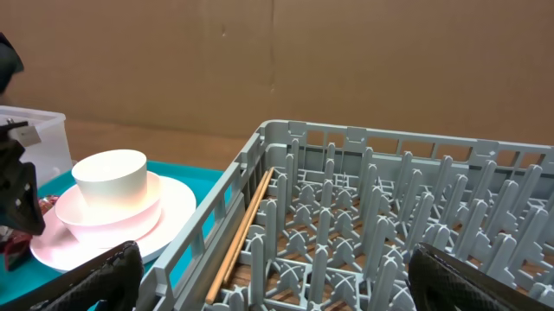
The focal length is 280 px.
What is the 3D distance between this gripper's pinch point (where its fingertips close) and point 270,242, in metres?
0.224

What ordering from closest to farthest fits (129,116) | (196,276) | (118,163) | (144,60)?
(196,276) < (118,163) < (144,60) < (129,116)

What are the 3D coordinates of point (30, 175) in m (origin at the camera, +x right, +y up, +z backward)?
(-0.252, -0.022, -0.287)

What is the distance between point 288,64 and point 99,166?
0.382m

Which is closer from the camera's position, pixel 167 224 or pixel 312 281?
pixel 312 281

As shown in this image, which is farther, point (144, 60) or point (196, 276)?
point (144, 60)

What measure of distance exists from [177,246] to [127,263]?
0.410 ft

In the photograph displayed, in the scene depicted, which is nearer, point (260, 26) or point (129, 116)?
point (260, 26)

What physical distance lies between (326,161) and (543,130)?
421 mm

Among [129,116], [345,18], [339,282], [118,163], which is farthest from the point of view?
[129,116]

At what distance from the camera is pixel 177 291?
0.219 m

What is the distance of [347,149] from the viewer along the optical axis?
0.430 metres

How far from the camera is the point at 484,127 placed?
530 millimetres

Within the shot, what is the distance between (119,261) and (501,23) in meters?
0.618

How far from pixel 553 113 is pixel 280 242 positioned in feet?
1.782

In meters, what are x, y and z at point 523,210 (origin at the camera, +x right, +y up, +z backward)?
(0.324, -0.073, -0.362)

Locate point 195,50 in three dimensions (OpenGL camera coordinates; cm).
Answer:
(-16.7, 22.0, -59.1)

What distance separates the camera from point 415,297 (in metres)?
0.093

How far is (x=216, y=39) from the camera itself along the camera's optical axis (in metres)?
0.570

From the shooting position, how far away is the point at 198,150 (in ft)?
1.923

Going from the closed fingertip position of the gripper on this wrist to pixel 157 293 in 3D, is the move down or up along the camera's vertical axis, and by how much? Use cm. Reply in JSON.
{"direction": "down", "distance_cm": 6.0}

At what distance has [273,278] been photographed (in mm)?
300

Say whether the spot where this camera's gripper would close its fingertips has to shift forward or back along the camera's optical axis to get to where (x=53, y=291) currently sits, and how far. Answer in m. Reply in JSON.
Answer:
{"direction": "back", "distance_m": 0.033}

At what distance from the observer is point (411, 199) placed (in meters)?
0.362

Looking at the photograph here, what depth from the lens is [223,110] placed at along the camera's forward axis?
0.633m

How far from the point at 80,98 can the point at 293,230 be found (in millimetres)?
691

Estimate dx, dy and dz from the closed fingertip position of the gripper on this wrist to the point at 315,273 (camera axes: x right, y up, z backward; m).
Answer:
(0.037, -0.073, -0.159)
